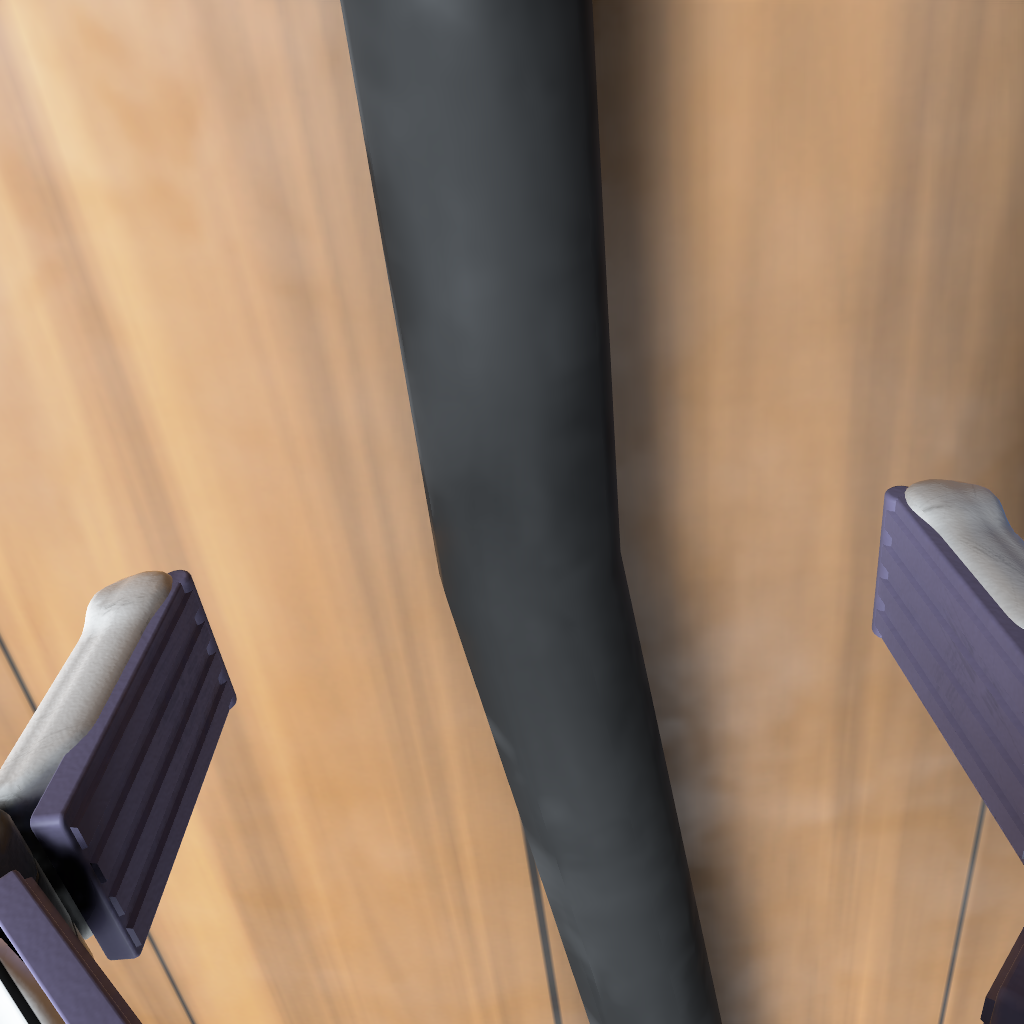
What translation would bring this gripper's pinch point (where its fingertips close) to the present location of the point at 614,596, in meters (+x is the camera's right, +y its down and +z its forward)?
(0.017, 0.006, 0.060)

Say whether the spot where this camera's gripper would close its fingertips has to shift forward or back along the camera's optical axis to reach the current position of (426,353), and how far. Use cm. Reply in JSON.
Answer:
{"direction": "forward", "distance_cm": 2.9}

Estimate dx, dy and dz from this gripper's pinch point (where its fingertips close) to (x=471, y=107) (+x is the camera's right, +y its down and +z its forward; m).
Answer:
(-0.010, -0.072, 0.003)

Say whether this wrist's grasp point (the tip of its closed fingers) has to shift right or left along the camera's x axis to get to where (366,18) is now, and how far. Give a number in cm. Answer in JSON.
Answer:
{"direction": "left", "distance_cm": 2.6}

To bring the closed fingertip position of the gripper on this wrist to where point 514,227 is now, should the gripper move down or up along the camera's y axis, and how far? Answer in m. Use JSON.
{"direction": "up", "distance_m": 0.057}

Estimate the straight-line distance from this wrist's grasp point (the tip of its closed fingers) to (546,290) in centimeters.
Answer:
5.2

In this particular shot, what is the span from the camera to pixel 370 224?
18.8 centimetres

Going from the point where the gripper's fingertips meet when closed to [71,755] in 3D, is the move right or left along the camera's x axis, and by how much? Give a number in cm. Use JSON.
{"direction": "left", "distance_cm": 5.2}

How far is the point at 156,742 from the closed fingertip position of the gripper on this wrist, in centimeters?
5.5

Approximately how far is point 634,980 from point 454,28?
8.97 inches

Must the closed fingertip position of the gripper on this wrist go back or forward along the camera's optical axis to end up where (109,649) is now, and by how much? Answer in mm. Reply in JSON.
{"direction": "back", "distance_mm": 20}

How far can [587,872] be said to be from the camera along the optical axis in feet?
0.746

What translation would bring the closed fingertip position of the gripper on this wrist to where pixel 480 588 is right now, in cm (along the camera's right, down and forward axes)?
(-1.1, 0.3, 5.1)

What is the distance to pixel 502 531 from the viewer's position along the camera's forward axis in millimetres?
178

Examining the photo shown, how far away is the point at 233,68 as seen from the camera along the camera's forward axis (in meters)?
0.174

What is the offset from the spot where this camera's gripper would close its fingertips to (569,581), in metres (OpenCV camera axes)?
(0.007, 0.002, 0.050)

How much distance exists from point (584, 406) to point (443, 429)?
1.02 inches

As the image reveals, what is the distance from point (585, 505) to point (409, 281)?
54 mm

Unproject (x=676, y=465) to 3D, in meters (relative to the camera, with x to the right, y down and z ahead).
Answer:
(0.037, -0.011, 0.214)

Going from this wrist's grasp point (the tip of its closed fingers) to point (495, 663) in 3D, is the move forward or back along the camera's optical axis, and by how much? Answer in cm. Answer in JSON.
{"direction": "forward", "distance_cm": 6.1}
